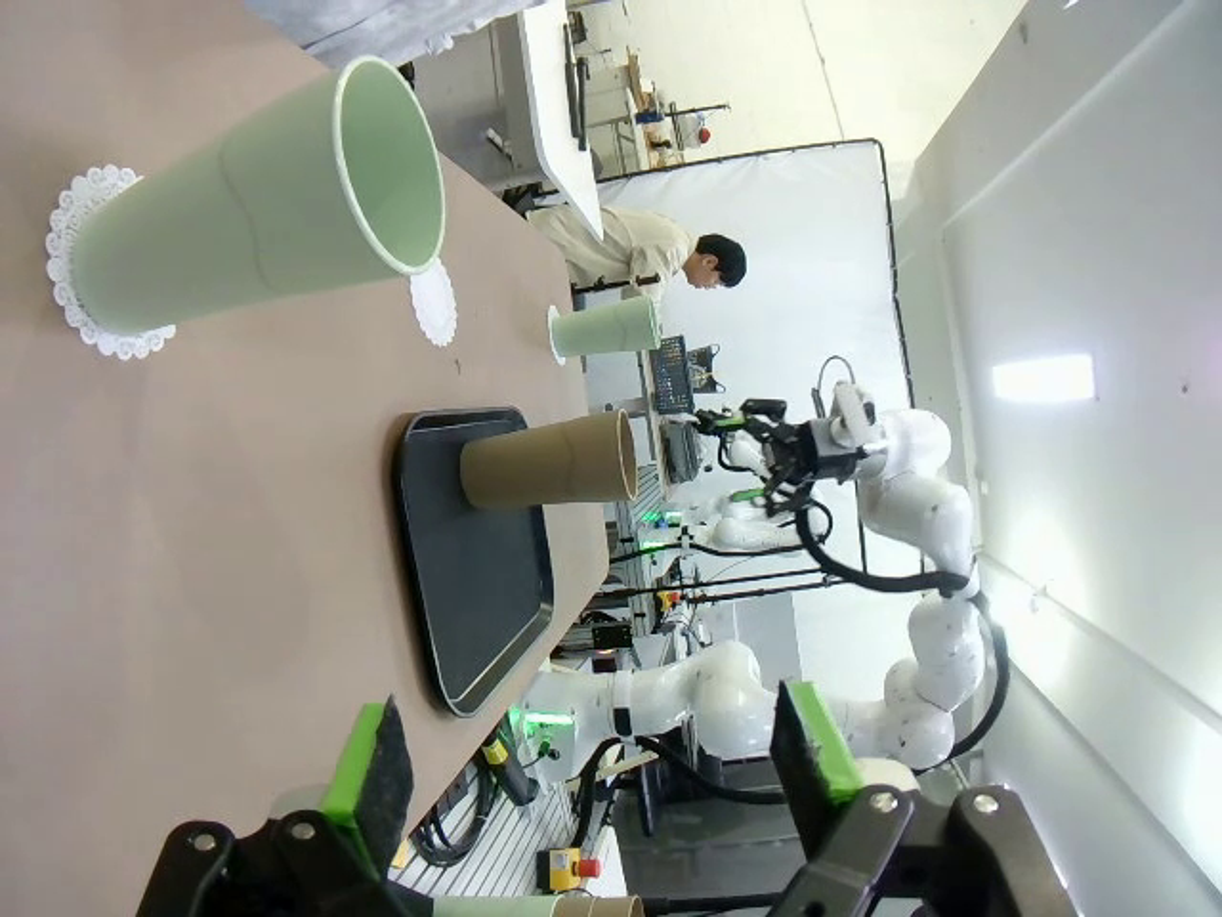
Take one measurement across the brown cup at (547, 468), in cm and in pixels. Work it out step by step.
Real size ~ 6.9 cm
Endpoints: (543, 427), (552, 503)
Size in pixels = sqrt((552 - 543)**2 + (503 - 427)**2) = 77 px
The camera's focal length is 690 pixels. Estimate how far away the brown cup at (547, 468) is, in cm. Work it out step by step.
Depth = focal length * real size / size in pixels = 690 * 6.9 / 77 = 61.8 cm
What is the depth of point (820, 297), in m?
3.500
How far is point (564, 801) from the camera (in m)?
1.190
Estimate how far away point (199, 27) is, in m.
0.305
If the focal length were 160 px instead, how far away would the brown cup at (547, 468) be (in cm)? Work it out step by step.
Depth = focal length * real size / size in pixels = 160 * 6.9 / 77 = 14.3 cm
